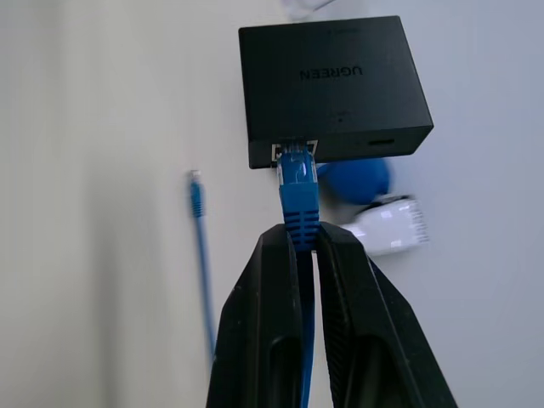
How far away does the small black box seen at x=331, y=82 sit from the point where this was shot?
0.10 m
With the point at x=348, y=298 as zero, what's the depth of the point at x=321, y=35?
0.04 m
I'd like to know the distance between the point at x=243, y=288 and the point at x=279, y=293.
0.01 m
